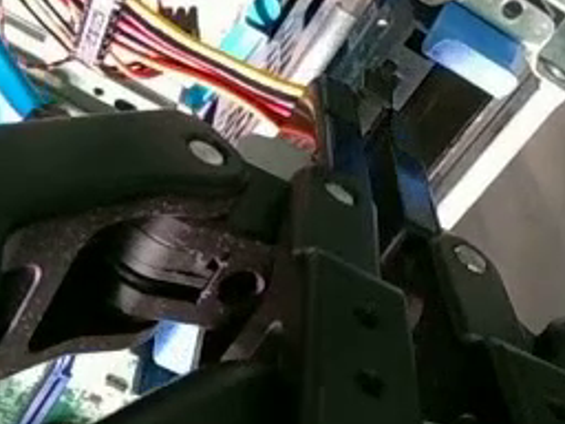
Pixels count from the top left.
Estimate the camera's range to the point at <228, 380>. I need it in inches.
Roughly 3.4 in
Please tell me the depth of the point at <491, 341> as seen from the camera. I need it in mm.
Roughly 110 mm
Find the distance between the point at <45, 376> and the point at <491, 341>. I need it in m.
Roughly 0.313 m
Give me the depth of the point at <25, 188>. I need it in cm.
Roughly 9.0 cm
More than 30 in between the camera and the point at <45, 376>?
No
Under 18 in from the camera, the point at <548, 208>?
Yes
